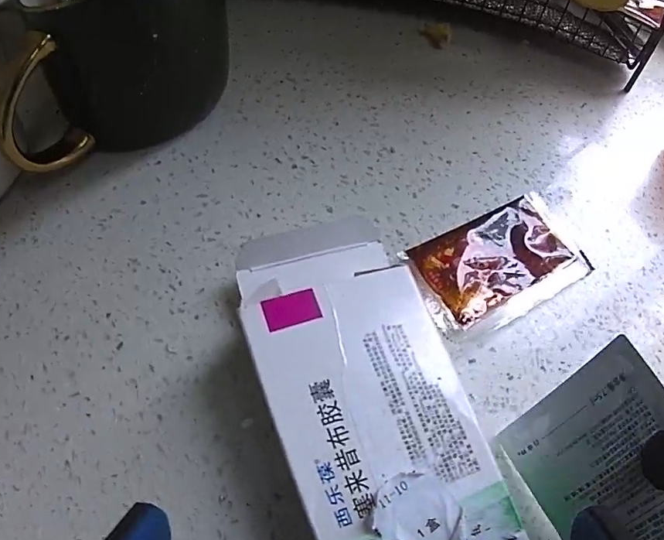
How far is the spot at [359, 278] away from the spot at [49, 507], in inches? Estimated: 5.5 in.
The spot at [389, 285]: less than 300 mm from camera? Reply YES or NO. YES
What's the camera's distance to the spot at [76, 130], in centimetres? The spot at [76, 130] sits about 19.9 cm away.
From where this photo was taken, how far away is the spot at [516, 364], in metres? About 0.170 m from the camera.
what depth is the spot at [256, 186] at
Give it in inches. 8.1 in, roughly.
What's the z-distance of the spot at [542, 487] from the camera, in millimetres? Estimated at 132 mm.
